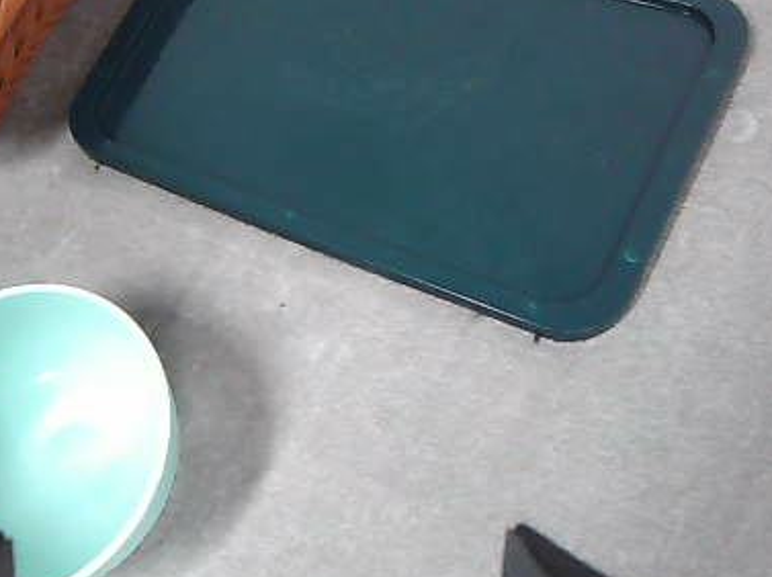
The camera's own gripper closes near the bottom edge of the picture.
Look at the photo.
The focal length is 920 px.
Measured only along the gripper's pointing direction, how far away from the fingertips is the teal bowl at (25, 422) in cm? No need to be exact. Don't use digits.
Answer:
Twenty-five centimetres
Which way is the dark tray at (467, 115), left or right of the gripper jaws?
Answer:
Right
Estimate how much forward motion is left before the fingertips draw level with the dark tray. Report lengths in cm. No need to be exact. Don't use digits.
Answer:
Thirty centimetres
Is the teal bowl further left than the gripper is? Answer yes or no.
Answer:
Yes
